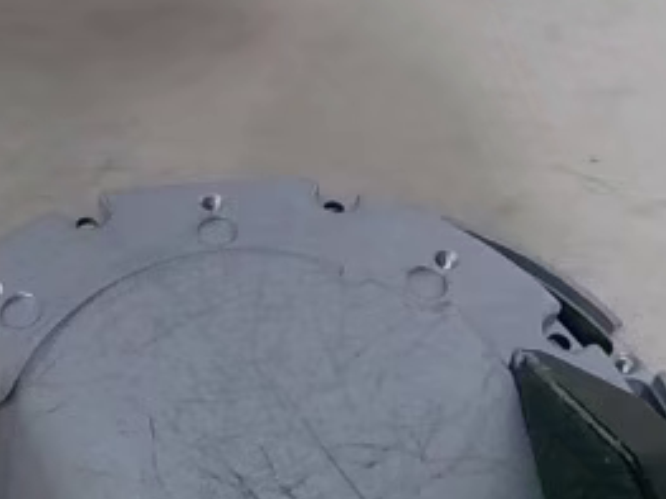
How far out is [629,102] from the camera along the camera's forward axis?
0.201 m

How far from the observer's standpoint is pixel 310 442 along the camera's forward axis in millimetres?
101

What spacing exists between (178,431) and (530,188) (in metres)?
0.102

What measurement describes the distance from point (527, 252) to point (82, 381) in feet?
0.300

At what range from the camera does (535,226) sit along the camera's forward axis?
0.585ft

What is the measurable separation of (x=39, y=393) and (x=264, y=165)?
9.4 cm

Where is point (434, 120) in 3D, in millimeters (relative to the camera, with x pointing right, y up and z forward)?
(19, 25, 197)

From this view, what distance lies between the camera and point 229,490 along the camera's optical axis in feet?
0.317

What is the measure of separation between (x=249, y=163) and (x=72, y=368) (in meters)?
0.091

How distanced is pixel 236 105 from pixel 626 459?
0.131 m

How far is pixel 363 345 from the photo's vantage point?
0.109m

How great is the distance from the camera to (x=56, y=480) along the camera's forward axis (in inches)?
3.76

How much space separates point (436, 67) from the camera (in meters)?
0.208

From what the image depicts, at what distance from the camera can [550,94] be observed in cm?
20.2

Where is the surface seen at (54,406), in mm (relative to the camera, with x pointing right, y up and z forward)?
(-29, -16, 101)

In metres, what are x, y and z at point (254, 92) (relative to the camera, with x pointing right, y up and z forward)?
(-0.016, 0.032, 0.203)

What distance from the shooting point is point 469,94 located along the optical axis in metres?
0.202
